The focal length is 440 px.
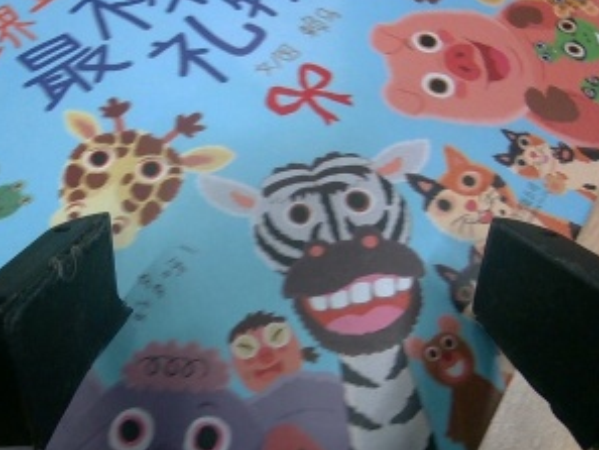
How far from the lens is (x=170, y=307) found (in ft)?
0.32

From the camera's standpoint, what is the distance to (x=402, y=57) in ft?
0.46

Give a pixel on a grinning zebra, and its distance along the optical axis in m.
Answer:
(343, 255), 0.109 m

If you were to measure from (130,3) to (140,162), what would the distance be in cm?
6.6

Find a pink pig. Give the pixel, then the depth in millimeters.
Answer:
[458,67], 141 millimeters

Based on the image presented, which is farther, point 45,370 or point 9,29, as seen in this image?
point 9,29

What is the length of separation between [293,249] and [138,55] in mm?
80

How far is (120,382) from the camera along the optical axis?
0.09 m

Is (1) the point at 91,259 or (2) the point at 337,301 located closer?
(1) the point at 91,259

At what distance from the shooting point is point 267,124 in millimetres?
124

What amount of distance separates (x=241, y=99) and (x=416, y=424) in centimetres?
9.5

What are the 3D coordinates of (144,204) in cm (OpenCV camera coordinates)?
(-4.0, -0.5, 11.0)

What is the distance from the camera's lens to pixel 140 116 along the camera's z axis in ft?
0.40

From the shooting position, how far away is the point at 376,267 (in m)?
0.11

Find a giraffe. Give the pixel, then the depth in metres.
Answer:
[122,168], 0.114 metres

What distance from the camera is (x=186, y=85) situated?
0.421ft

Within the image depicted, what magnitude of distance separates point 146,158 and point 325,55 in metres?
0.07

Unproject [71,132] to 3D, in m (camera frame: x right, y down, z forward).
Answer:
(-0.064, -0.026, 0.118)

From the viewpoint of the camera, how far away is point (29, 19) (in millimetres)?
137

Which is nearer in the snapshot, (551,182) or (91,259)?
(91,259)
